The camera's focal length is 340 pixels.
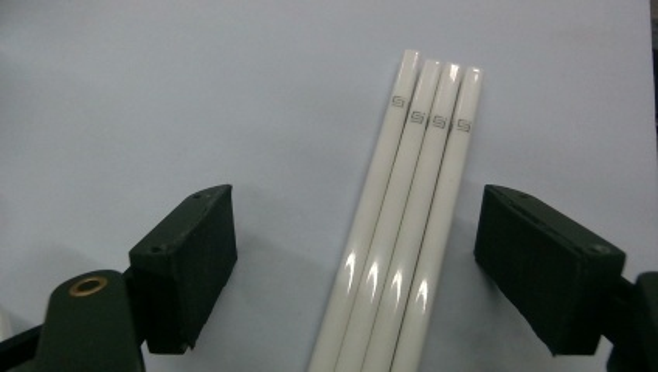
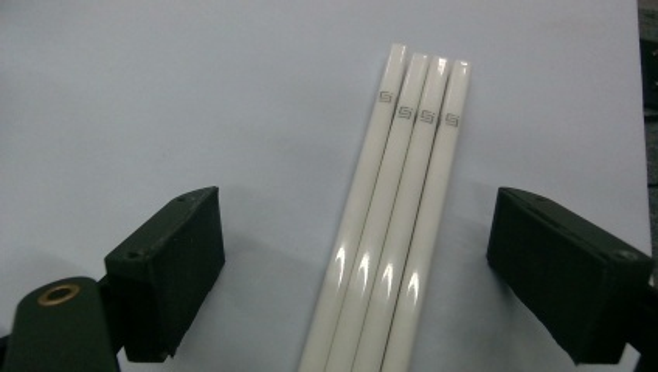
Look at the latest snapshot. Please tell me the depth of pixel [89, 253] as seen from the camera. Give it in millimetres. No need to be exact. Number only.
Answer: 103
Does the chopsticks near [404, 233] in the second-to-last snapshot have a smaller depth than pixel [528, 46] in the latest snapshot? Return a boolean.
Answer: true
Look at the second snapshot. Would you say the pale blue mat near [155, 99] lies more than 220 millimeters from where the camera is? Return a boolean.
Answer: false
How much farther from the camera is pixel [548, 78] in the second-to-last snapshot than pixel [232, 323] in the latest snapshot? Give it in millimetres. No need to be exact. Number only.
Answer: 44
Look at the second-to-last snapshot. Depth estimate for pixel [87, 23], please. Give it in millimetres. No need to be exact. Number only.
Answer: 154
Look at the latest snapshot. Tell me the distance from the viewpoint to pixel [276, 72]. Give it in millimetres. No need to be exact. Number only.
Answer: 137
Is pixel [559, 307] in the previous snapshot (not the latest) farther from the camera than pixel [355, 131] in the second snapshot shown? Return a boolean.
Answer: false
